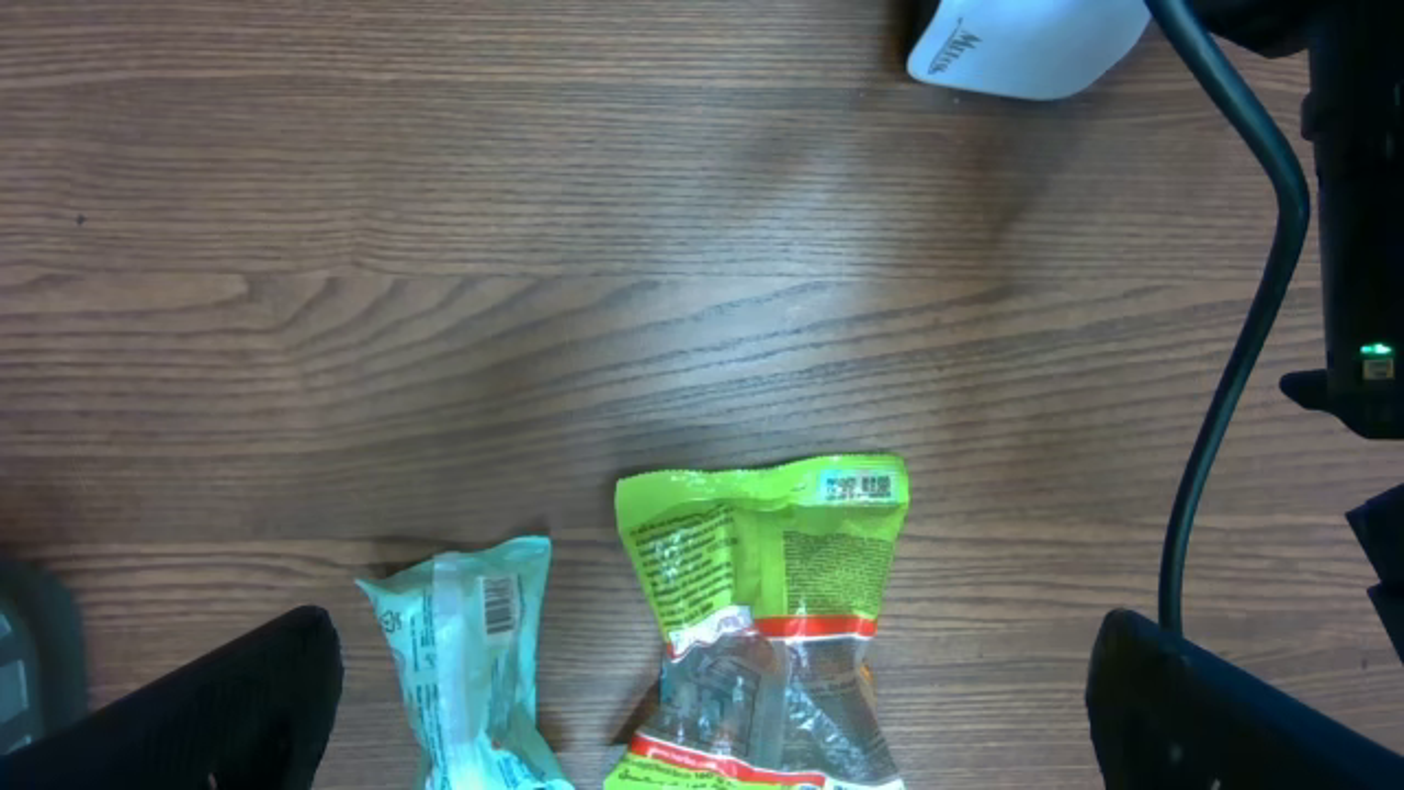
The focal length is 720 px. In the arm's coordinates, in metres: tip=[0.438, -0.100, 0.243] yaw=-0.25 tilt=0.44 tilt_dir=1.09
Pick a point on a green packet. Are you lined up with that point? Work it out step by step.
Green packet: at (762, 545)
Going straight down, the gripper lands at: (646, 451)
Error right in the picture ≈ 0.051 m
Error up in the picture ≈ -0.039 m
Picture right, in the arm's axes = (cos(yaw), sin(yaw)) = (cos(-0.25), sin(-0.25)) = (0.969, -0.247)
Picture up, in the arm's axes = (-sin(yaw), cos(yaw)) = (0.247, 0.969)
Move = error right × picture right + error up × picture up = 0.051 × (0.969, -0.247) + (-0.039) × (0.247, 0.969) = (0.040, -0.050) m
Target = tip + move = (0.438, -0.100) + (0.040, -0.050) = (0.478, -0.150) m
Distance to move = √(0.040² + (-0.050)²) = 0.064 m
Lined up (within 0.02 m)? 0.064 ≥ 0.02, so no
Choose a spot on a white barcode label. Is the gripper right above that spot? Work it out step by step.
White barcode label: at (850, 486)
Going straight down, the gripper lands at: (646, 451)
Error right in the picture ≈ 0.098 m
Error up in the picture ≈ -0.014 m
Picture right, in the arm's axes = (cos(yaw), sin(yaw)) = (cos(-0.25), sin(-0.25)) = (0.969, -0.247)
Picture up, in the arm's axes = (-sin(yaw), cos(yaw)) = (0.247, 0.969)
Move = error right × picture right + error up × picture up = 0.098 × (0.969, -0.247) + (-0.014) × (0.247, 0.969) = (0.092, -0.038) m
Target = tip + move = (0.438, -0.100) + (0.092, -0.038) = (0.530, -0.138) m
Distance to move = √(0.092² + (-0.038)²) = 0.100 m
Lined up (within 0.02 m)? 0.100 ≥ 0.02, so no
